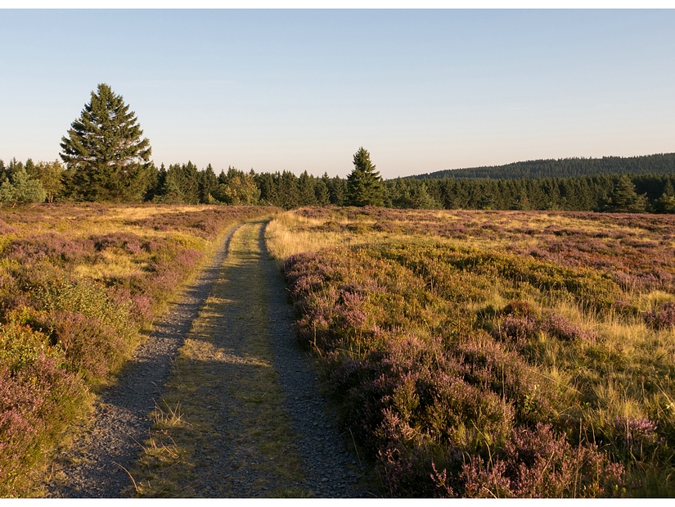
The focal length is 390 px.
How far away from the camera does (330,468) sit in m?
4.36

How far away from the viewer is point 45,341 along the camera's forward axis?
6415 mm

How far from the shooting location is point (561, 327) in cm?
779

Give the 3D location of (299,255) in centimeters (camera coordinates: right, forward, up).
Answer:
(-158, 1633, -7)

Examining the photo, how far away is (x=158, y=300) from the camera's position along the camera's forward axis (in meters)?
10.9

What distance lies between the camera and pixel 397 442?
13.6ft

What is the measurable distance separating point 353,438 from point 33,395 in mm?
3928

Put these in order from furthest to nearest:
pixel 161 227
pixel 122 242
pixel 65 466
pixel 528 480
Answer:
1. pixel 161 227
2. pixel 122 242
3. pixel 65 466
4. pixel 528 480

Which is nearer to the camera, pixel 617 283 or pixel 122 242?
pixel 617 283

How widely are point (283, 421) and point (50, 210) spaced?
144ft

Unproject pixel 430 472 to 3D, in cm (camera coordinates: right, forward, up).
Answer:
(87, 367, -204)

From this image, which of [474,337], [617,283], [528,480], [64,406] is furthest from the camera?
[617,283]

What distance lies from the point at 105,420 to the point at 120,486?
4.99 feet

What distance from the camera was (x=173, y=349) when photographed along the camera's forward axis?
308 inches

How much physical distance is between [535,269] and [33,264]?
1640cm

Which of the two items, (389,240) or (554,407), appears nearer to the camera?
(554,407)

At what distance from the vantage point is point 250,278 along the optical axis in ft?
47.6

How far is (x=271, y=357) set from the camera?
24.8ft

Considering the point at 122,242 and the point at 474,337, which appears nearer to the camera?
the point at 474,337

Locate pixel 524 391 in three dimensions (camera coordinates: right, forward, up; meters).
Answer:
(2.39, 5.00, -1.75)

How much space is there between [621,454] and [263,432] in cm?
402

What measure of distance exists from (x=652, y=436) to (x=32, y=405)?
7013 mm

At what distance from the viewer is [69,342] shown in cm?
670
